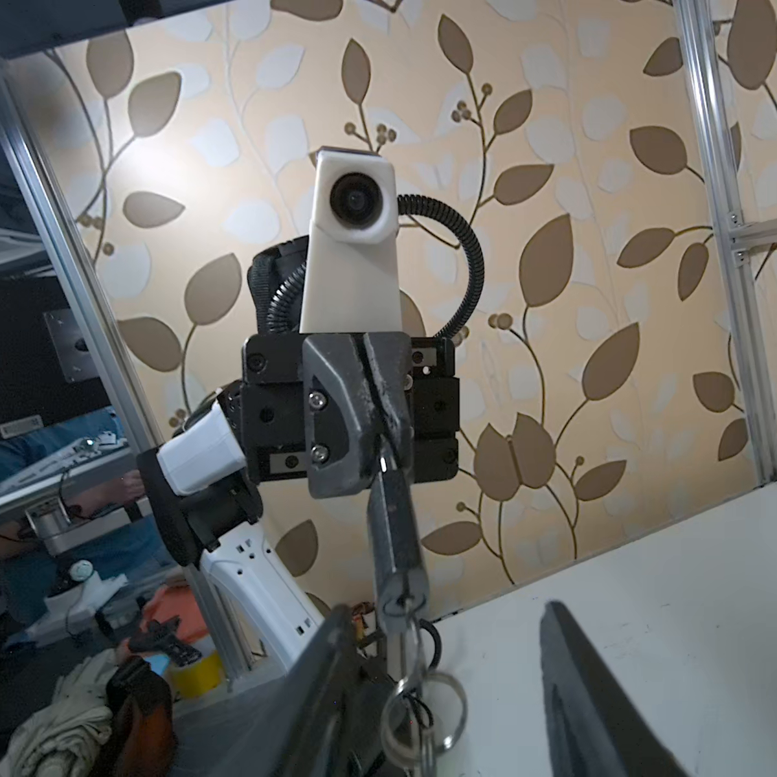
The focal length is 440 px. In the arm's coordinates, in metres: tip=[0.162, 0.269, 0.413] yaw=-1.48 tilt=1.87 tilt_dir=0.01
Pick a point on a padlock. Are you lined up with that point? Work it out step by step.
Padlock: pixel (393, 525)
Where the gripper would land if it went straight down: below the image
Gap right in the image ≈ -0.008 m
Gap up in the image ≈ 0.013 m
Image right, in the arm's axes = (cos(yaw), sin(yaw)) = (cos(-1.48), sin(-1.48)) = (0.091, -0.996)
Image up, in the arm's axes = (-sin(yaw), cos(yaw)) = (0.996, 0.091)
Move = gap right * image right + gap up * image up = -0.008 * (0.091, -0.996) + 0.013 * (0.996, 0.091) = (0.012, 0.009) m
Goal = tip + move = (0.162, 0.269) + (0.012, 0.009) = (0.174, 0.278) m
Length of the move = sqrt(0.012^2 + 0.009^2) = 0.015 m
Lined up (within 0.02 m)? 0.015 < 0.02, so yes
